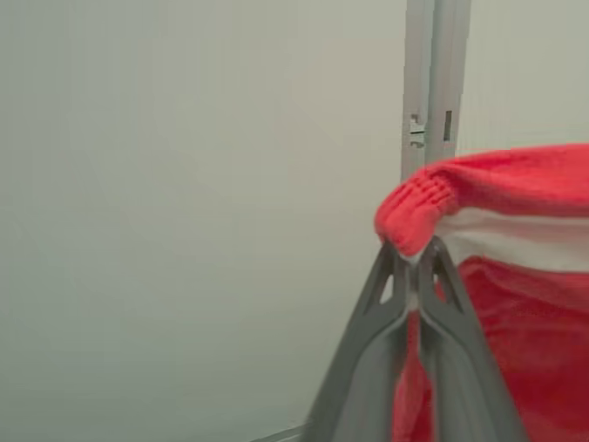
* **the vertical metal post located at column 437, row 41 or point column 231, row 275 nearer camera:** The vertical metal post located at column 437, row 41
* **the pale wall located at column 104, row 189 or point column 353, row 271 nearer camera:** The pale wall located at column 104, row 189
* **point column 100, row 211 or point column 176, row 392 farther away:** Point column 176, row 392
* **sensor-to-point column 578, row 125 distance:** 47 centimetres
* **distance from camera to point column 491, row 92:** 44 centimetres
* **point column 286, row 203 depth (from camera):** 46 centimetres
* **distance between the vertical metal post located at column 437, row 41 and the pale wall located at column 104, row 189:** 35 centimetres
